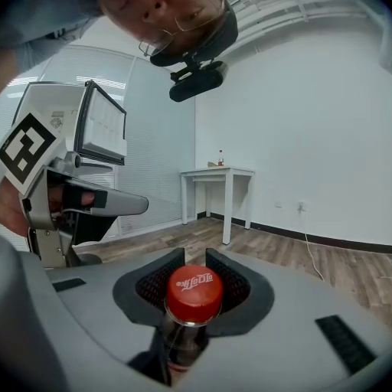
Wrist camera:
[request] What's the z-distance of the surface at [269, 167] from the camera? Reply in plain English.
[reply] From the lens, the surface at [269, 167] is about 115.8 centimeters away.
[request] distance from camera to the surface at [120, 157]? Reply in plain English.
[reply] The surface at [120, 157] has a depth from the camera of 69.2 centimeters.
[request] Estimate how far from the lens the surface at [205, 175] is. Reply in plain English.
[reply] The range from the camera to the surface at [205, 175] is 125.4 centimeters.
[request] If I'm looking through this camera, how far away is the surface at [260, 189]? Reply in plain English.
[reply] Measured from the camera, the surface at [260, 189] is 127.3 centimeters away.
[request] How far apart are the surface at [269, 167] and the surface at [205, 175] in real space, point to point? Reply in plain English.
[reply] The actual distance between the surface at [269, 167] and the surface at [205, 175] is close to 74.9 centimeters.
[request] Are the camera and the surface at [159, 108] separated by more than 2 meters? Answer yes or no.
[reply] no
